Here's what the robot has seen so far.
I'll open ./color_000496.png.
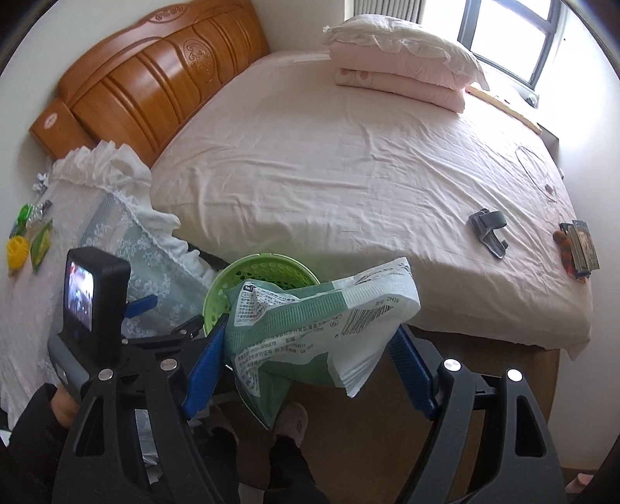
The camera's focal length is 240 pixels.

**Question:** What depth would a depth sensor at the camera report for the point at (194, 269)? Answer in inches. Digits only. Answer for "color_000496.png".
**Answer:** 20.3

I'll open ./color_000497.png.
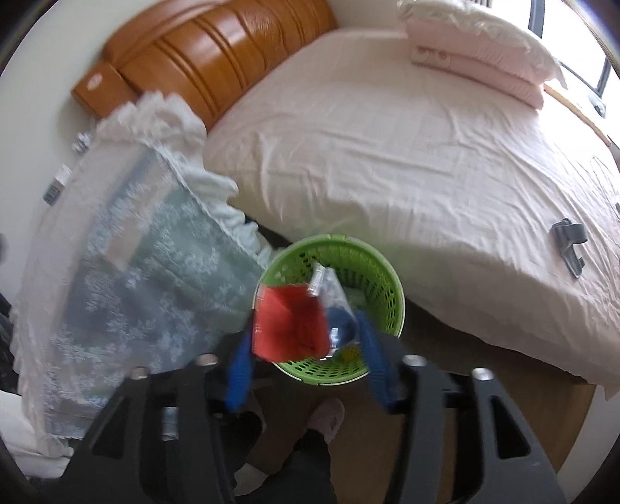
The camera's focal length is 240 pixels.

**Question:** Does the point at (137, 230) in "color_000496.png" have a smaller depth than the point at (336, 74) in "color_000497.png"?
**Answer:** yes

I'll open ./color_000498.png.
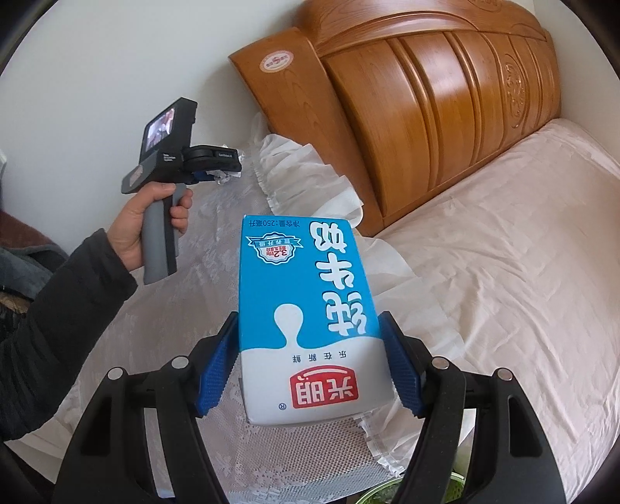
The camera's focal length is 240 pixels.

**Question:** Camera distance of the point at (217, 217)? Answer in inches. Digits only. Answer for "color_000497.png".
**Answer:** 15.2

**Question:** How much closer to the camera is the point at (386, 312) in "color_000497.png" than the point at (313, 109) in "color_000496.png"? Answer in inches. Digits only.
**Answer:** 14.2

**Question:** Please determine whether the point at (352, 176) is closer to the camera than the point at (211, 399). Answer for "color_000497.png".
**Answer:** no

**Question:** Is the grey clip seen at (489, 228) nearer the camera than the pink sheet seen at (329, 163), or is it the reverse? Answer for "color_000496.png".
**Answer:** grey clip

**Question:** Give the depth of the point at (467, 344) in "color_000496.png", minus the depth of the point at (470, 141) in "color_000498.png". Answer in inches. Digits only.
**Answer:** 14.8

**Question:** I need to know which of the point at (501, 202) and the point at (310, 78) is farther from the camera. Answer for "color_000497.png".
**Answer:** point at (310, 78)

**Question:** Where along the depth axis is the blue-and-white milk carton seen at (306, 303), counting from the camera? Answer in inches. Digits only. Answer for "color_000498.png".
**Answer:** 4.0

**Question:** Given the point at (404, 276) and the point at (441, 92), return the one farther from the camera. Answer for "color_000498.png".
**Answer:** point at (441, 92)

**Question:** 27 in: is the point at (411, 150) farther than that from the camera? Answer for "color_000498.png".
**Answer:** no

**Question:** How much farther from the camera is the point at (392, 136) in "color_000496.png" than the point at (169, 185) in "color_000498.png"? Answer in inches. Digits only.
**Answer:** 20.5

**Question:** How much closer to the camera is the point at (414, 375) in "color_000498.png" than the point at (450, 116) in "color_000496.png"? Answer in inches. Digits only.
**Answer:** 29.7

